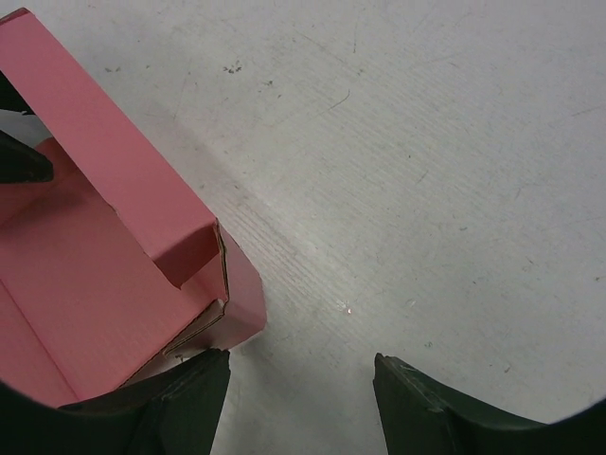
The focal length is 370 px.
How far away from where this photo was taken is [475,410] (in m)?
0.080

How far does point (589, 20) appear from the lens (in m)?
0.233

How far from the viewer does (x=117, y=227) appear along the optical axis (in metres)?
0.202

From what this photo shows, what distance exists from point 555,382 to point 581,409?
1.4 cm

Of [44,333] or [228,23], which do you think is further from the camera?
[228,23]

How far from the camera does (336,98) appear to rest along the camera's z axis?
8.81 inches

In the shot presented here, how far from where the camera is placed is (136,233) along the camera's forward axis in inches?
4.36

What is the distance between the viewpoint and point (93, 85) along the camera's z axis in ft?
0.439

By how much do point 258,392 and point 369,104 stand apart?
0.554 feet

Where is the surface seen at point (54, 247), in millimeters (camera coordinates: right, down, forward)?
(-133, 12, 199)

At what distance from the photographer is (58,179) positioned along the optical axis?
0.690ft

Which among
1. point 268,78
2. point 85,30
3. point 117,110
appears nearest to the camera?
point 117,110

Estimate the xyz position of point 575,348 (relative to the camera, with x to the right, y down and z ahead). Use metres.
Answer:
(0.128, 0.057, 0.172)

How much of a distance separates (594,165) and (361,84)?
0.137m

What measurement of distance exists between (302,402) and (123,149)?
0.430 feet

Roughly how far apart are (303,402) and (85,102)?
152mm

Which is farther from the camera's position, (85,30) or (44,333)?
(85,30)

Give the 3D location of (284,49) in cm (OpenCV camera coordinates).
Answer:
(-1.1, -11.3, 23.8)

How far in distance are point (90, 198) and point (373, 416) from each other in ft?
0.613

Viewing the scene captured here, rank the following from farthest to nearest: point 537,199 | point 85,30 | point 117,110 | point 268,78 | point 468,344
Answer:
point 85,30
point 268,78
point 537,199
point 468,344
point 117,110

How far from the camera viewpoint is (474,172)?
0.204 m

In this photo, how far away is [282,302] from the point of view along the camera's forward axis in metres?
0.186

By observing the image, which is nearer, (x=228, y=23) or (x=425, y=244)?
(x=425, y=244)
